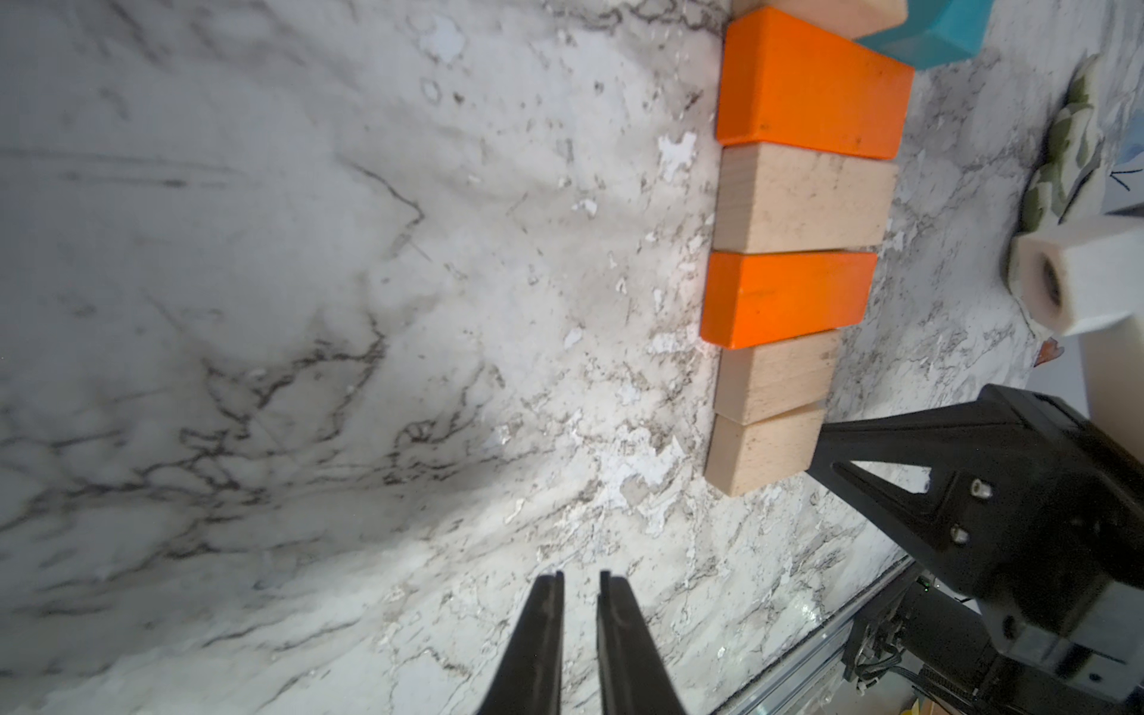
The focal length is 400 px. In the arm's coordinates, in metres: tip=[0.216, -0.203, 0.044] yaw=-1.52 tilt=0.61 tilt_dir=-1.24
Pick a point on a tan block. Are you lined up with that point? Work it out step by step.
Tan block: at (800, 199)
Spot straight below the gripper: (516, 514)
Offset right in the image ≈ 0.098 m
Offset up in the image ≈ 0.085 m
Image right, in the arm's axes = (cos(yaw), sin(yaw)) = (cos(-1.52), sin(-1.52)) = (0.051, -0.999)
Image up, in the arm's axes = (-sin(yaw), cos(yaw)) = (0.999, 0.051)
Move = offset right × image right + offset up × image up = 0.098 × (0.051, -0.999) + 0.085 × (0.999, 0.051) = (0.090, -0.094) m
Goal = tip + move = (0.216, -0.203) + (0.090, -0.094) = (0.306, -0.297) m
Length of the move = √(0.090² + (-0.094)²) = 0.130 m
Lined up (within 0.02 m)? 0.130 ≥ 0.02, so no
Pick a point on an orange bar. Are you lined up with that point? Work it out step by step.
Orange bar: at (776, 296)
Spot straight below the gripper: (516, 514)
Offset right in the image ≈ 0.093 m
Offset up in the image ≈ 0.055 m
Image right, in the arm's axes = (cos(yaw), sin(yaw)) = (cos(-1.52), sin(-1.52)) = (0.051, -0.999)
Image up, in the arm's axes = (-sin(yaw), cos(yaw)) = (0.999, 0.051)
Move = offset right × image right + offset up × image up = 0.093 × (0.051, -0.999) + 0.055 × (0.999, 0.051) = (0.060, -0.090) m
Goal = tip + move = (0.216, -0.203) + (0.060, -0.090) = (0.276, -0.293) m
Length of the move = √(0.060² + (-0.090)²) = 0.108 m
Lined up (within 0.02 m)? 0.108 ≥ 0.02, so no
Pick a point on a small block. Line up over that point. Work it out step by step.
Small block: at (760, 453)
Spot straight below the gripper: (516, 514)
Offset right in the image ≈ 0.096 m
Offset up in the image ≈ -0.002 m
Image right, in the arm's axes = (cos(yaw), sin(yaw)) = (cos(-1.52), sin(-1.52)) = (0.051, -0.999)
Image up, in the arm's axes = (-sin(yaw), cos(yaw)) = (0.999, 0.051)
Move = offset right × image right + offset up × image up = 0.096 × (0.051, -0.999) + (-0.002) × (0.999, 0.051) = (0.003, -0.096) m
Goal = tip + move = (0.216, -0.203) + (0.003, -0.096) = (0.219, -0.299) m
Length of the move = √(0.003² + (-0.096)²) = 0.096 m
Already lined up (within 0.02 m)? 0.096 ≥ 0.02, so no
